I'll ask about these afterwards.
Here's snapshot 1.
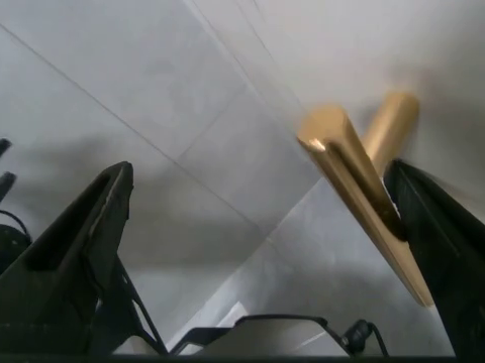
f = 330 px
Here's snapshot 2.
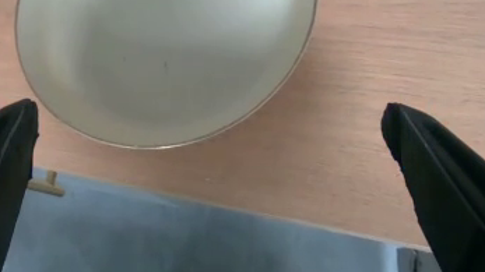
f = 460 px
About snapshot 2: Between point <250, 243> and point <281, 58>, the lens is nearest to point <281, 58>.
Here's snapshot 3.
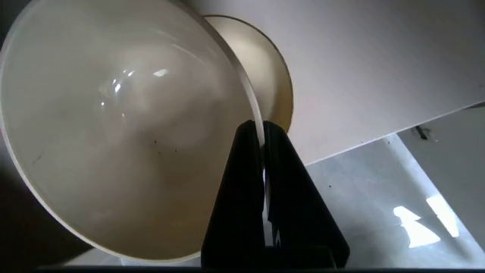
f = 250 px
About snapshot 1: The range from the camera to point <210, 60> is 59.0 cm.
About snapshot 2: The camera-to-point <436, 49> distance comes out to 23.1 cm.
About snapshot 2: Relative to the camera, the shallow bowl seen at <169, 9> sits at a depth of 24.5 cm.
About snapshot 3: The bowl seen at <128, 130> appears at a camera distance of 19.3 cm.
